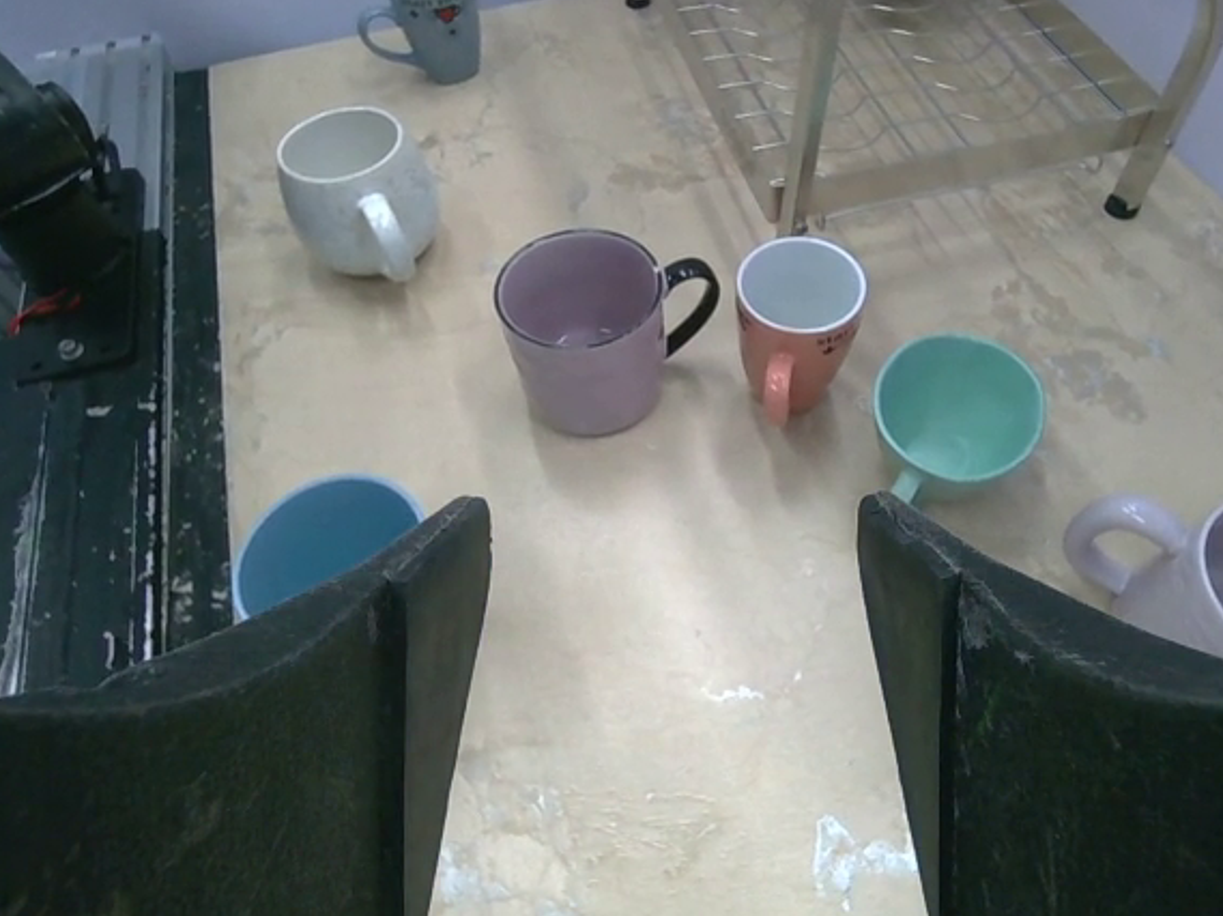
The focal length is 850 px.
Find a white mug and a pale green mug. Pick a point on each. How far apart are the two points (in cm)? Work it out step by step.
White mug: at (360, 198), depth ≈ 51.2 cm
Pale green mug: at (957, 398), depth ≈ 47.0 cm
Difference in the image plane ≈ 37.1 cm
Depth difference = 51.2 - 47.0 = 4.2 cm
Total distance = √(difference in the image plane² + depth difference²) = √(37.1² + 4.2²) = 37.3 cm
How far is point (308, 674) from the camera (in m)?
0.078
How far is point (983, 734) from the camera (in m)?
0.090
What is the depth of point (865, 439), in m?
0.494
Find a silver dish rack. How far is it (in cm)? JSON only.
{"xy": [862, 84], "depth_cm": 69.9}
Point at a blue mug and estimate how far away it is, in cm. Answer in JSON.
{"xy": [336, 521], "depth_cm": 37.3}
